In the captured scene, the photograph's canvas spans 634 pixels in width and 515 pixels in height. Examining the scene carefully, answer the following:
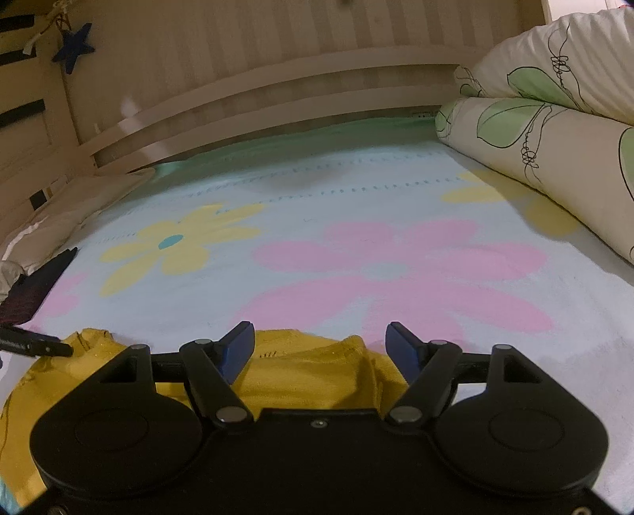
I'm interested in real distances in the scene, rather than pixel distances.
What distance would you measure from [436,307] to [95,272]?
53.0 cm

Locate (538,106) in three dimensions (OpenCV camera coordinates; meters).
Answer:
(0.288, -0.206, 0.275)

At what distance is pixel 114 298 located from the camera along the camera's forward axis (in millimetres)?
334

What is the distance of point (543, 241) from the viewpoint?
24.3 centimetres

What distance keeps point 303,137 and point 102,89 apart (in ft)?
2.91

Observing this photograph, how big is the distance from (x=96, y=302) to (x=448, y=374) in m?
0.45

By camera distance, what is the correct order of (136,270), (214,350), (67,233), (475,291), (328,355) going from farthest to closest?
(67,233) > (136,270) > (475,291) > (328,355) > (214,350)

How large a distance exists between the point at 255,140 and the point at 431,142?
0.55m

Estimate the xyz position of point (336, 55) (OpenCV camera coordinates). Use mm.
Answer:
(44, -617, 734)

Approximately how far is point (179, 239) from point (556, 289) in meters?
0.49

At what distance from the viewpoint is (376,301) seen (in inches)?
9.29

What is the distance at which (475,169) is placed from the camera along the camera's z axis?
1.376ft

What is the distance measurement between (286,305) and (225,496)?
0.22 m

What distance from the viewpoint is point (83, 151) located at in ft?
2.93

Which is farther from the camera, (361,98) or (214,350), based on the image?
(361,98)

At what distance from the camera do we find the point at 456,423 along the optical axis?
0.05 metres

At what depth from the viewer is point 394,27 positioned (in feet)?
2.26

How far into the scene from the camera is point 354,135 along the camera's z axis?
0.73 m

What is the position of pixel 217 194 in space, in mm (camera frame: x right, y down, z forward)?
(-213, -138, 572)

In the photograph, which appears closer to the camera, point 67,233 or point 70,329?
point 70,329

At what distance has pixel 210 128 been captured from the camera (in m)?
0.87

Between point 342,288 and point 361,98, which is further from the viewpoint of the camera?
point 361,98

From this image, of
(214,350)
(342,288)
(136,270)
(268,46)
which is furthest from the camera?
(268,46)
